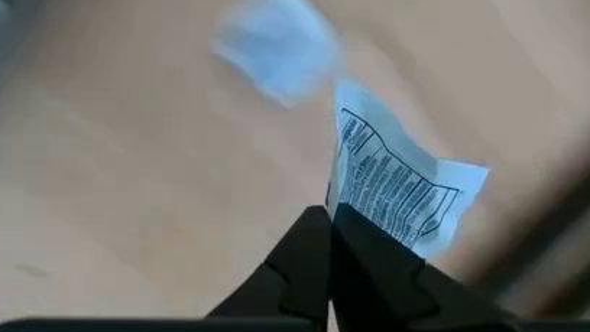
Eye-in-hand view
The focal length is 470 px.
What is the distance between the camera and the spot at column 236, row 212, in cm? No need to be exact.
25 centimetres.

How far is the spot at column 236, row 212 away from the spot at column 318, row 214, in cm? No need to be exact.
16 centimetres.

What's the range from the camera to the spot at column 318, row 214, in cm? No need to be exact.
10 centimetres.

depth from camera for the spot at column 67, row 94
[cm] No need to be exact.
22 centimetres.

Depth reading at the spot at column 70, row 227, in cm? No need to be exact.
24 centimetres.

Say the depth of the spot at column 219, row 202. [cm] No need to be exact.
25 centimetres.

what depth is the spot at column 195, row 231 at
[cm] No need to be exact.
25 centimetres.

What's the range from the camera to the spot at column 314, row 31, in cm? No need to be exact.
23 centimetres.

